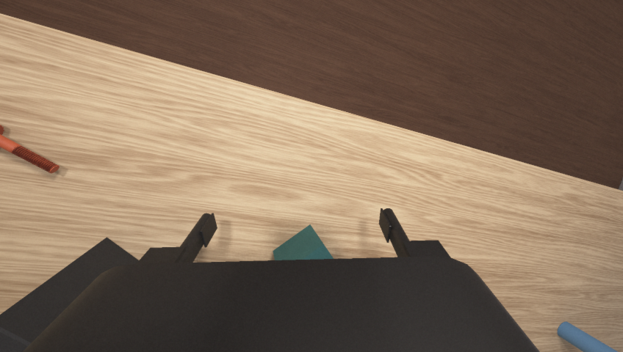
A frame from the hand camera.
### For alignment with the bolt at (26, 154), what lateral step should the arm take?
Left by 6.0in

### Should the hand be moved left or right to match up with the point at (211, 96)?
Left

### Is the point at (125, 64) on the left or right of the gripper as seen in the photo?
Left

